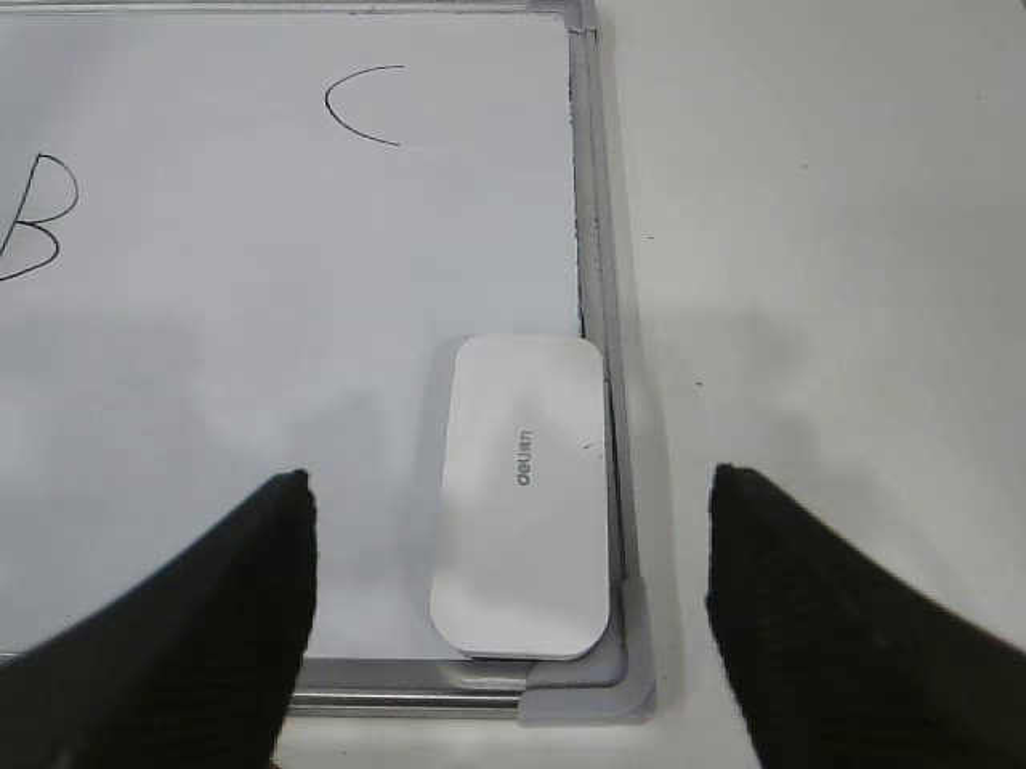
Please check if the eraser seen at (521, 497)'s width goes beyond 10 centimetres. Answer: No
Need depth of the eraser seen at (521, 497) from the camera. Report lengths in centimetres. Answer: 28 centimetres
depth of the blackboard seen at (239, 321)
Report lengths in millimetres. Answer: 367 millimetres
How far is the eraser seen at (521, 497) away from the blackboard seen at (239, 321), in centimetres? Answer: 17 centimetres
